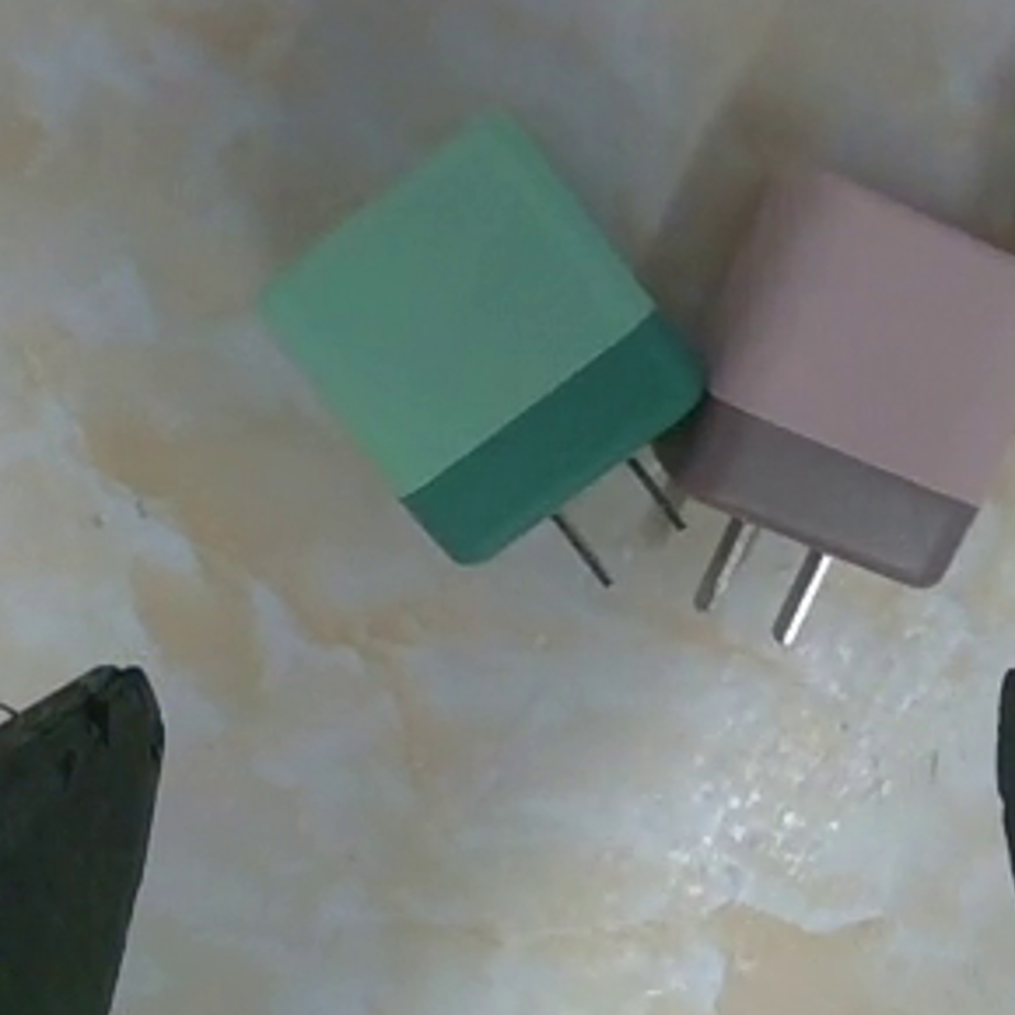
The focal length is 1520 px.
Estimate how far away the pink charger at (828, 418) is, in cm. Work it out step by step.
True size ≈ 4.0 cm
Edges: (713, 367), (988, 489)
Size in the image = √((988 − 713)² + (489 − 367)²) = 301 px
Distance from the camera = focal length × true size ÷ size in the image = 1520 × 4.0 ÷ 301 = 20.2 cm
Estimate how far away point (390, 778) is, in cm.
23.3
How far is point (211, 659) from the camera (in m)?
0.224
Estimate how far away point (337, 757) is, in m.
0.231
